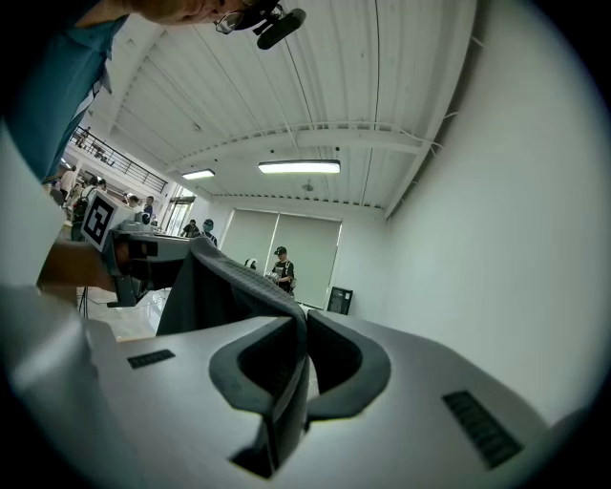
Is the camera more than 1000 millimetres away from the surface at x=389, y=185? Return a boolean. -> true
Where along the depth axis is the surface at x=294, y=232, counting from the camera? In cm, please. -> about 353.5 centimetres
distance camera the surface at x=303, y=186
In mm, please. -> about 2186 millimetres
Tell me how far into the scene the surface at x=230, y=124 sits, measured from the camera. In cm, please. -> about 150.9 centimetres
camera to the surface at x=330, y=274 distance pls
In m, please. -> about 3.047 metres
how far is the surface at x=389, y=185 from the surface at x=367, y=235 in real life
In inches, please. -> about 44.2 inches
